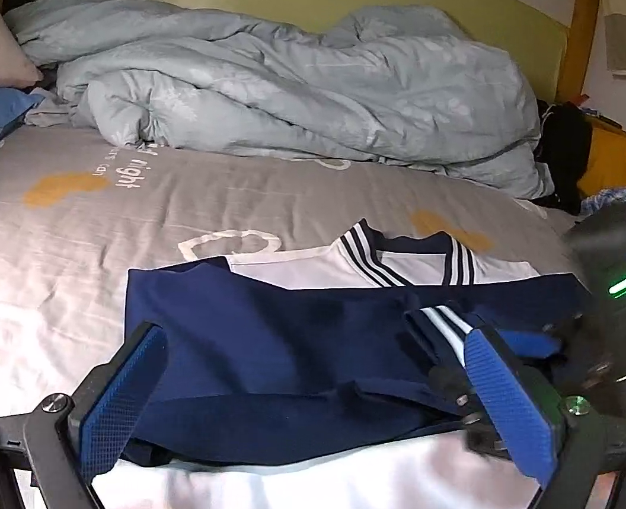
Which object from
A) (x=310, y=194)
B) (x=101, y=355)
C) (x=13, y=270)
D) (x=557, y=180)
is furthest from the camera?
(x=557, y=180)

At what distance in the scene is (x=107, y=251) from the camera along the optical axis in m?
0.35

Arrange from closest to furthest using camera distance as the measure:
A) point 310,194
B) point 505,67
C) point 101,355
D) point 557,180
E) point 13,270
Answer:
point 101,355, point 13,270, point 310,194, point 505,67, point 557,180

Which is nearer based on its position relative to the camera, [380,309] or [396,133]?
[380,309]

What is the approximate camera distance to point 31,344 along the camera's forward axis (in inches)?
8.66

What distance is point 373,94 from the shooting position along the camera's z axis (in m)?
0.70

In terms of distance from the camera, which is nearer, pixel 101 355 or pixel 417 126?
pixel 101 355

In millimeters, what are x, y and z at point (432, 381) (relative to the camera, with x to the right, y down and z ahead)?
(75, 81, 212)

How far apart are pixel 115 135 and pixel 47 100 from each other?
0.29m

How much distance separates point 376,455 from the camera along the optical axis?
0.20m

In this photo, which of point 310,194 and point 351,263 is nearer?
point 351,263

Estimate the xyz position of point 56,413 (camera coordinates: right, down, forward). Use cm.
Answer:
(-5.9, 3.9, 6.4)

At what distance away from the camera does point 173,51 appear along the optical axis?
0.57 meters

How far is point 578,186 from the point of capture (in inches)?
32.61

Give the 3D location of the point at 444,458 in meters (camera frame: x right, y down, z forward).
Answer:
(0.086, 0.137, 0.203)

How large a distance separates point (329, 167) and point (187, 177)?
0.26m

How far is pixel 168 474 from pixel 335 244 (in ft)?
1.03

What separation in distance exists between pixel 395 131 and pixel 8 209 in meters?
0.66

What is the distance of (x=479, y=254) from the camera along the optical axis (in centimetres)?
48.3

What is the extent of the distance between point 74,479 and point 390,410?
0.22 m

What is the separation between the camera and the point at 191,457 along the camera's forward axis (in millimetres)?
168

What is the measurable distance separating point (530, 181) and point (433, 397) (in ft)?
2.23

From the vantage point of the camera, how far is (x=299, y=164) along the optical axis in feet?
2.12
